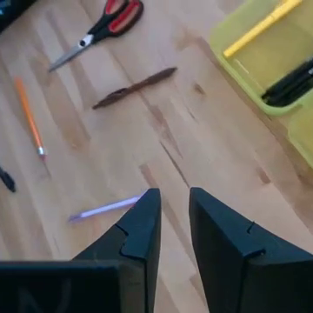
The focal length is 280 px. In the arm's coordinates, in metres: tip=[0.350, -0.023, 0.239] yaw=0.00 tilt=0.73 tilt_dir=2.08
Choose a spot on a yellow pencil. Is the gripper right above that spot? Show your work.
Yellow pencil: at (259, 28)
Spot straight below the gripper: (247, 221)
Error right in the image ≈ 0.036 m
Error up in the image ≈ 0.239 m
Image right, in the arm's axes = (cos(yaw), sin(yaw)) = (cos(0.00), sin(0.00)) = (1.000, 0.000)
Image up, in the arm's axes = (-sin(yaw), cos(yaw)) = (0.000, 1.000)
Move = error right × image right + error up × image up = 0.036 × (1.000, 0.000) + 0.239 × (0.000, 1.000) = (0.036, 0.239) m
Target = tip + move = (0.350, -0.023) + (0.036, 0.239) = (0.386, 0.216) m
Length of the move = √(0.036² + 0.239²) = 0.242 m
Lined up (within 0.02 m)? 0.242 ≥ 0.02, so no
